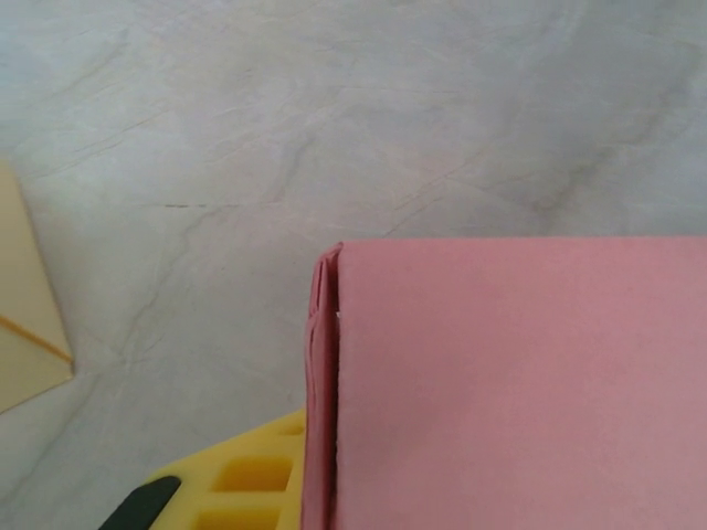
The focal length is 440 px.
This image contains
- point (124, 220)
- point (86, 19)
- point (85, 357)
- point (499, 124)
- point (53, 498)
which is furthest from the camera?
point (86, 19)

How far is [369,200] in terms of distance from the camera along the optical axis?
0.609 ft

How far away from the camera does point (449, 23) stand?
24.7 centimetres

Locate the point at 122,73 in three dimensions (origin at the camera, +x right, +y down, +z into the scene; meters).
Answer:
(-0.121, -0.104, 0.230)

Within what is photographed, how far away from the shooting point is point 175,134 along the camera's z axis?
20.7cm

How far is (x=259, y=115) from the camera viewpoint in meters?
0.212

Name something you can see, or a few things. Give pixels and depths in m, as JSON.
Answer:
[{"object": "tan box", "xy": [28, 320], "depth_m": 0.133}, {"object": "paper box", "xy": [509, 387], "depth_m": 0.048}, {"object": "bench", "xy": [333, 120], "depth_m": 0.210}]

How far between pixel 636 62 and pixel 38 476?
32.0 centimetres

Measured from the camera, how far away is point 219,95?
220 mm

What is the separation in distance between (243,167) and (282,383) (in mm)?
101

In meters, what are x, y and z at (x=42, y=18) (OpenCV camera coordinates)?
(-0.182, -0.148, 0.256)

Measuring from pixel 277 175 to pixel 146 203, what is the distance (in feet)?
0.190

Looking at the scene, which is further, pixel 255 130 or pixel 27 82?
pixel 27 82

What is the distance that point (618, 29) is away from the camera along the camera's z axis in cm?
24.2

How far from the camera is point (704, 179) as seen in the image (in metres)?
0.188

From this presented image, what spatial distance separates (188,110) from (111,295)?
0.102 meters

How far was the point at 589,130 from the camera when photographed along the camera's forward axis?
20.4cm

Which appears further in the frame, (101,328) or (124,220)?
(124,220)
